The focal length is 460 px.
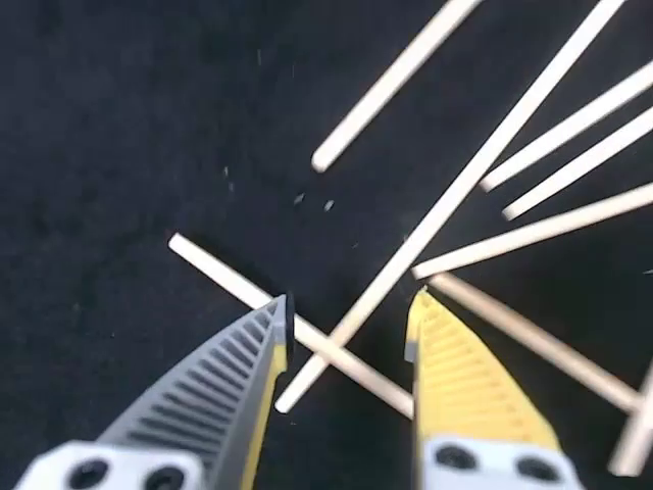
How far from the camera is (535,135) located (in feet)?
0.51

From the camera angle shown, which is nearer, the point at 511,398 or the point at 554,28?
the point at 511,398

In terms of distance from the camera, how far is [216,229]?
0.504 feet

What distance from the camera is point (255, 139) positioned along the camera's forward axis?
0.15 metres

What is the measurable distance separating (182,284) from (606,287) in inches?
5.83

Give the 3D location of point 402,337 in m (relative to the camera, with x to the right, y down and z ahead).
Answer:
(0.030, 0.035, 0.162)

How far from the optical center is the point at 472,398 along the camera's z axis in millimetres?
91

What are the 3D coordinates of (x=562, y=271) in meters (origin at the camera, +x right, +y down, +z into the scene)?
(0.086, 0.011, 0.163)

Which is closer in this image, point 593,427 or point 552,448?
point 552,448

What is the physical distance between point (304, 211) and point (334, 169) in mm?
17

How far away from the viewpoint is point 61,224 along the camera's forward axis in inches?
5.93

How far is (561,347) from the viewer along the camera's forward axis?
16.7 cm

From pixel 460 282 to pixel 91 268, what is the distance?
124 mm

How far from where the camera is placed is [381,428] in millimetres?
168

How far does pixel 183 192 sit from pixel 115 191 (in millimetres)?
21

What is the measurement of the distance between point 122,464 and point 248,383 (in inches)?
1.22

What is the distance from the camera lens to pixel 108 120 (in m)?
0.15

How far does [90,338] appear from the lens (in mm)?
157

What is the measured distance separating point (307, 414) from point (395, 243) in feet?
0.22

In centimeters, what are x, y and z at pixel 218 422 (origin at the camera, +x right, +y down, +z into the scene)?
(-1.8, 3.4, 8.5)

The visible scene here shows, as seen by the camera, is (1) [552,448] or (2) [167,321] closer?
(1) [552,448]
